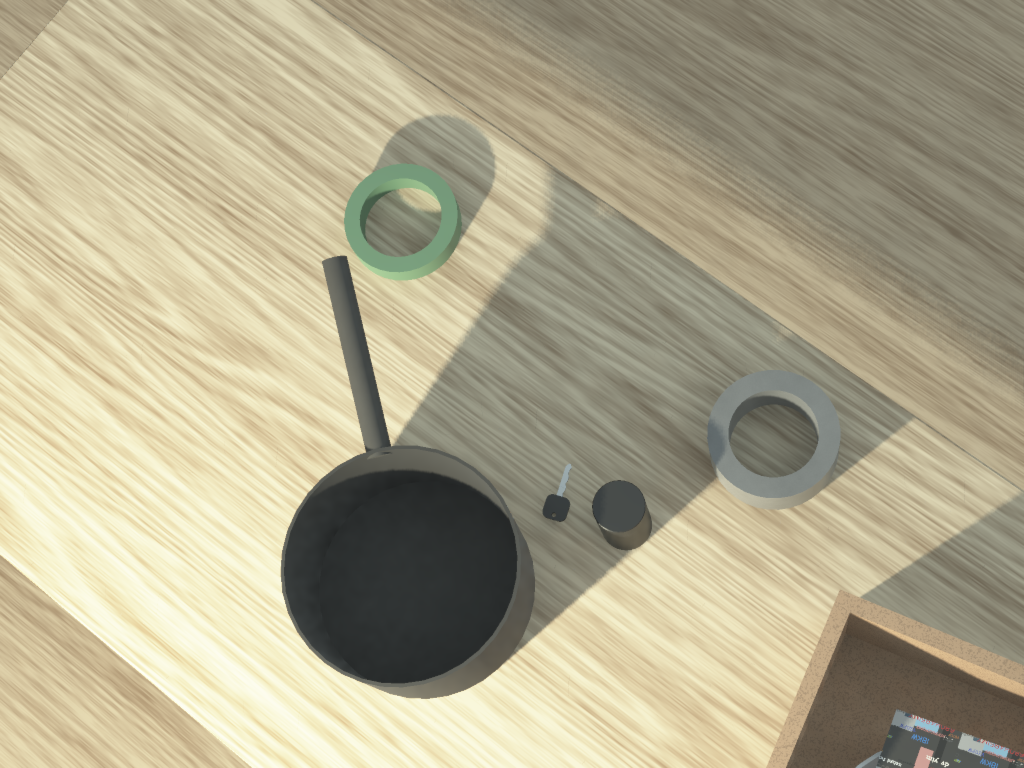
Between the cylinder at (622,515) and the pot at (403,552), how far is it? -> Approx. 0.21 m.
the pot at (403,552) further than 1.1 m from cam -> Yes.
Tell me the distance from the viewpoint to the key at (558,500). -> Approx. 1.67 m.
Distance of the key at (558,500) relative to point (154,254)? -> Approx. 0.45 m.
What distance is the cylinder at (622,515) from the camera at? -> Approx. 1.57 m.
